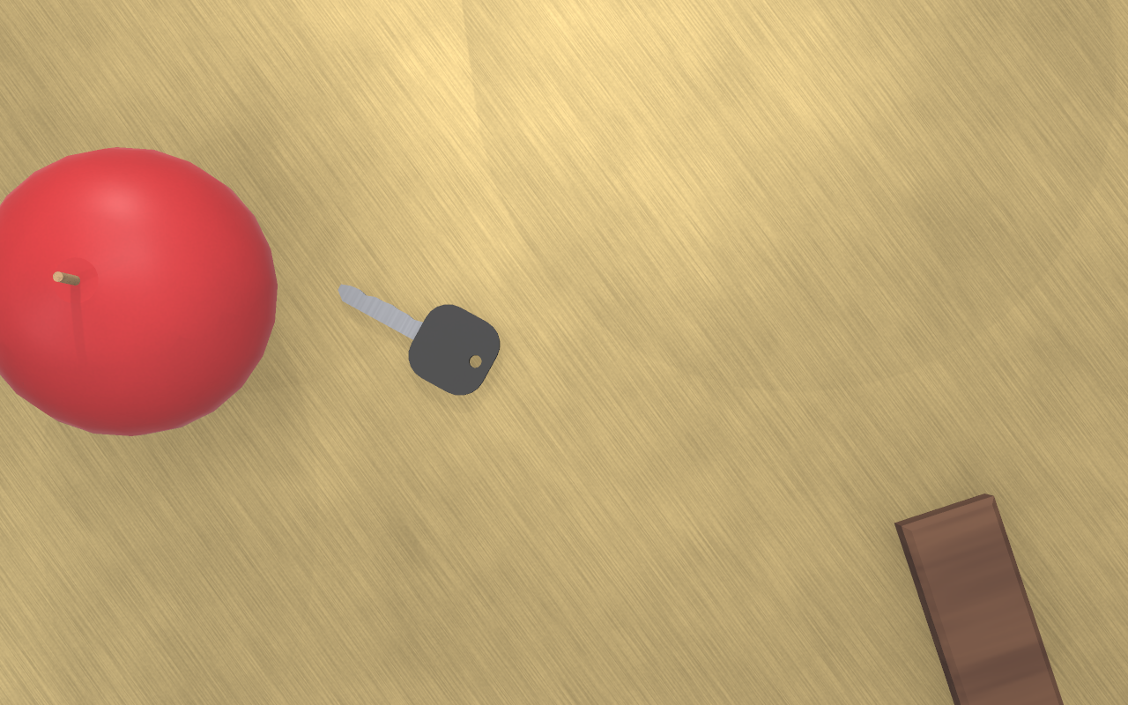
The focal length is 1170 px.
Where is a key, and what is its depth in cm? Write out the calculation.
Position in the image: (437, 341)
Edge pixels: (339, 286), (489, 369)
Size in pixels = √((489 − 339)² + (369 − 286)²) = 171 px
True size ≈ 5.4 cm
Depth = focal length × true size ÷ size in pixels = 1170 × 5.4 ÷ 171 = 36.9 cm
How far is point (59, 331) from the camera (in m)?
0.297
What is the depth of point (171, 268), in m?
0.301
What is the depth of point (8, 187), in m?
0.373
